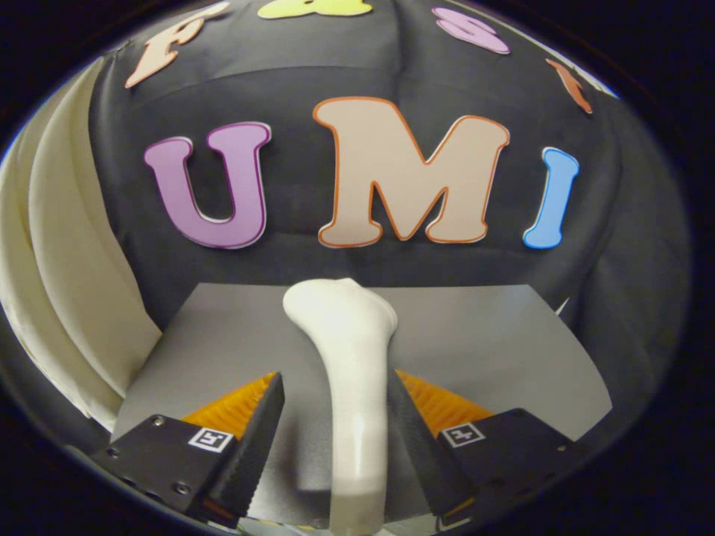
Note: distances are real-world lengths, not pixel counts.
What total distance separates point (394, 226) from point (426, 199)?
0.262ft

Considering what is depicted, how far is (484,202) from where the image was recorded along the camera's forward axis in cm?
39.6

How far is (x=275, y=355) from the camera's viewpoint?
221mm

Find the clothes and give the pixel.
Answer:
[59,298]

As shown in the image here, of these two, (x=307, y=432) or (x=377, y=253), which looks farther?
(x=377, y=253)

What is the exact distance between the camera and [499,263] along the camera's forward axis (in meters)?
0.485

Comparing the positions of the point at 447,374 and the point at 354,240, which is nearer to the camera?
the point at 447,374

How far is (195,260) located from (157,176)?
8.96 inches

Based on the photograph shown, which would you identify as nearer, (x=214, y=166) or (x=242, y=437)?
(x=242, y=437)

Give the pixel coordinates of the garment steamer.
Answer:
(351, 372)

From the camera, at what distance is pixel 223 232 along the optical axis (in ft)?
1.292

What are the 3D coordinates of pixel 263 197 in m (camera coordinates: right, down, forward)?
(-0.156, -0.137, 0.366)

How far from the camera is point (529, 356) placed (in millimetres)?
219

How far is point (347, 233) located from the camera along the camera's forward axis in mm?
418

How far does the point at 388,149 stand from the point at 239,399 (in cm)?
39.4

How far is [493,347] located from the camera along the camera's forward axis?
9.49 inches

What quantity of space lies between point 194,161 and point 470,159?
19.01 inches

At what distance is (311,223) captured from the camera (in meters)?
0.402

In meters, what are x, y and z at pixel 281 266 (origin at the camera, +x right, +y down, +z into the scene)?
(-0.148, -0.005, 0.451)
